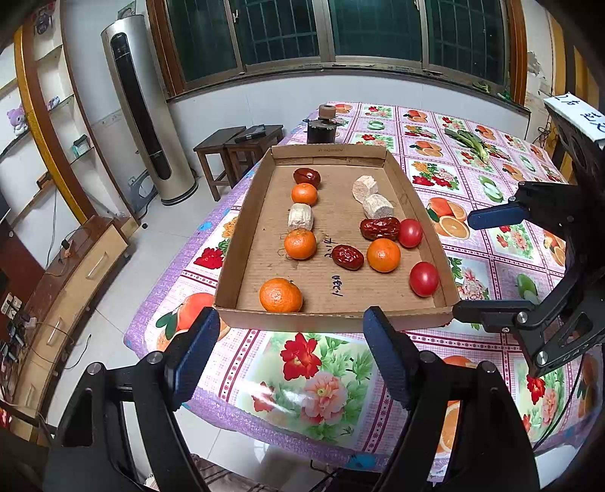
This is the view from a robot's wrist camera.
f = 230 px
Estimate the small orange fruit at (280, 296)'s real width, not how big it looks in the image. Answer in cm.
3.5 cm

The tomato at (423, 275) is how far from the camera? Answer in cm.
18.6 cm

How much distance lies between the small orange fruit at (280, 296) and the dark wrinkled date at (345, 257), point to point? Answer in cm.
7.7 cm

Give me the range from the camera to the small orange fruit at (280, 296). Answer in cm.
18.1 cm

